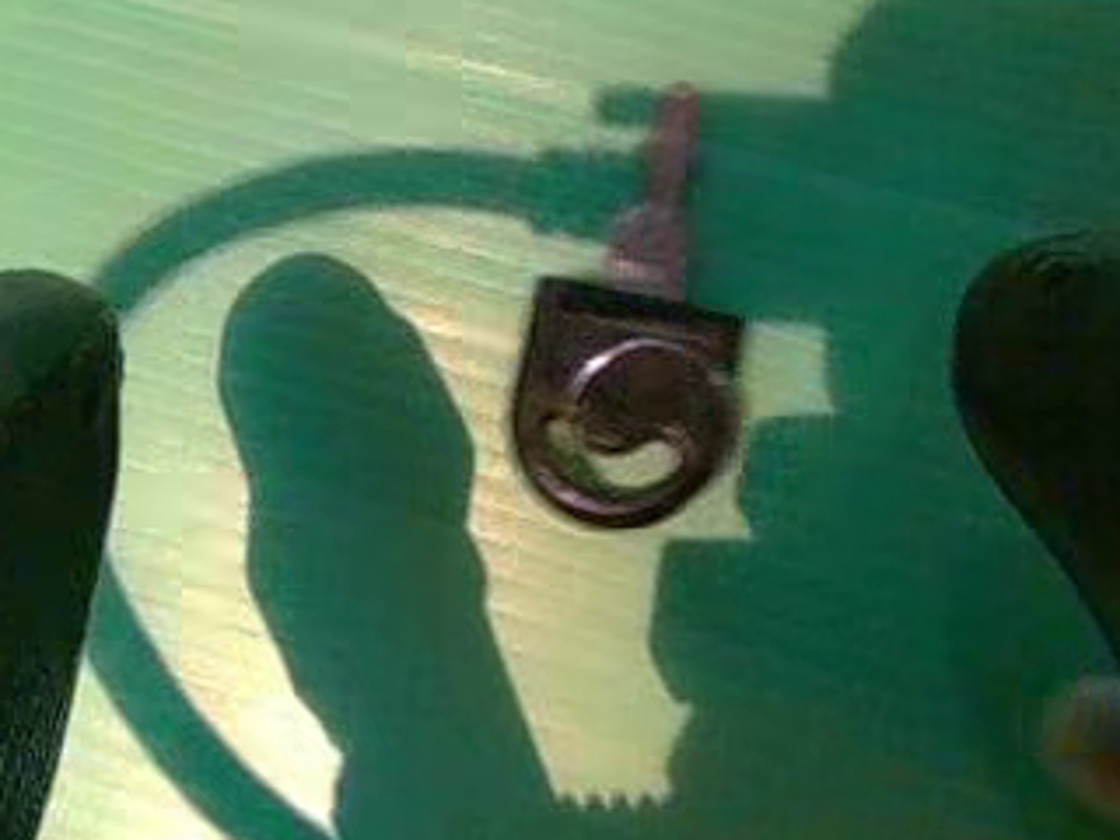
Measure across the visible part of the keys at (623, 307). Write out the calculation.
Physical size ≈ 1.8 cm
Edge pixels: (531, 301), (737, 316)
Size in the image = √((737 - 531)² + (316 - 301)²) = 207 px
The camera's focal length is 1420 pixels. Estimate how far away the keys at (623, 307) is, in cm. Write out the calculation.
Distance from the camera = focal length × physical size / size in the image = 1420 × 1.8 / 207 = 12.3 cm
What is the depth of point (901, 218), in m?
0.13
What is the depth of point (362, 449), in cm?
13.0
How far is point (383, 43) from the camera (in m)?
0.14
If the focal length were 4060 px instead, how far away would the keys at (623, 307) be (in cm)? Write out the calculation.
Distance from the camera = focal length × physical size / size in the image = 4060 × 1.8 / 207 = 35.3 cm
